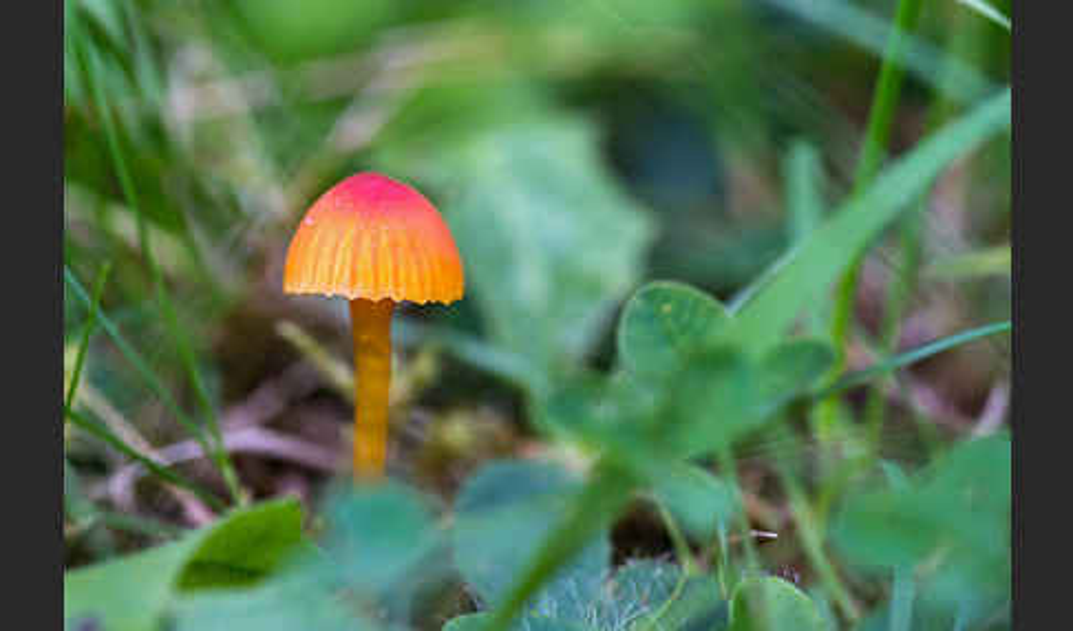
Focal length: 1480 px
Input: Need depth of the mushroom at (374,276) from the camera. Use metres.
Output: 0.149
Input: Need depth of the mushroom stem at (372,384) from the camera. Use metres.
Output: 0.160
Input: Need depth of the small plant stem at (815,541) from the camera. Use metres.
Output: 0.162
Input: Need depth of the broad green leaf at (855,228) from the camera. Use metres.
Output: 0.131
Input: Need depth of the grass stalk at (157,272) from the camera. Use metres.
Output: 0.166
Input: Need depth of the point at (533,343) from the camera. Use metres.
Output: 0.230
